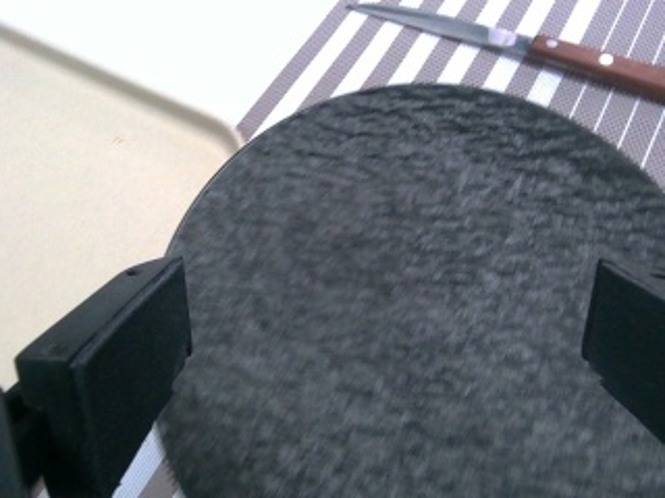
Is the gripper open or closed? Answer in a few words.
Open
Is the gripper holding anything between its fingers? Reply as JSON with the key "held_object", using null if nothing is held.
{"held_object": null}
How far do you reckon the spot at pixel (412, 42) is from the plate near (424, 289)?
About 5.9 inches
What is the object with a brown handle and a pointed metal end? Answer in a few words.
A knife
Give me the depth of the plate near (424, 289).
About 7.2 inches
Which is closer: the spot at pixel (69, 347), the spot at pixel (441, 457)?
The spot at pixel (69, 347)
